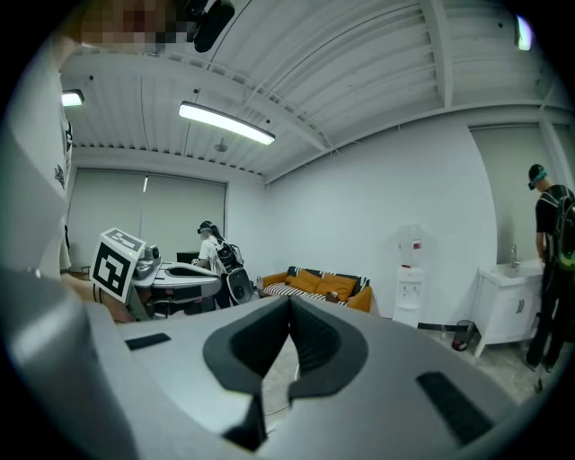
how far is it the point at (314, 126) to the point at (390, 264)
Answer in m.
2.34
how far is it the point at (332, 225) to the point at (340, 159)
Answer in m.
1.17
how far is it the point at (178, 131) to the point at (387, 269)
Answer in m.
3.81
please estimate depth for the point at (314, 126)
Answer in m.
1.82
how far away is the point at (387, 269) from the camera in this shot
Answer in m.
1.57
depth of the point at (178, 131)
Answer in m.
1.56
